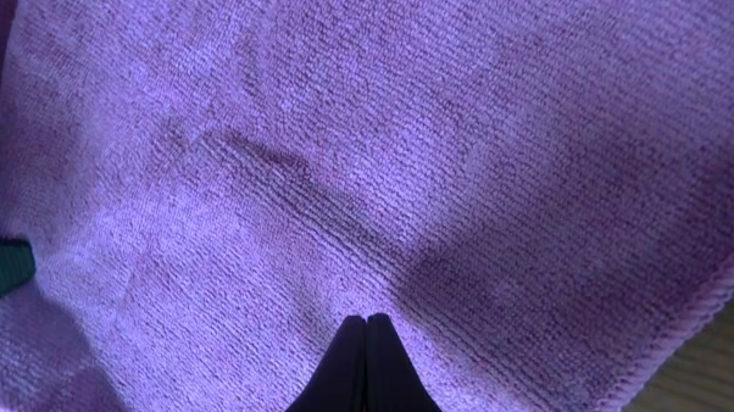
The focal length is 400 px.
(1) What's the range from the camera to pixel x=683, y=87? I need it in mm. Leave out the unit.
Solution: 90
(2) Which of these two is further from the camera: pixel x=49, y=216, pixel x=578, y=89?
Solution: pixel x=49, y=216
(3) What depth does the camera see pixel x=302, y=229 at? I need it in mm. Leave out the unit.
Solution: 121
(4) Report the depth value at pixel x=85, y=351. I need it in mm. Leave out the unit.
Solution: 164
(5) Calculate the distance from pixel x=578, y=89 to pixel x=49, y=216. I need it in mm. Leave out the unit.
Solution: 197
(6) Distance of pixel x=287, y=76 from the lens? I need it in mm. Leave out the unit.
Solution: 121
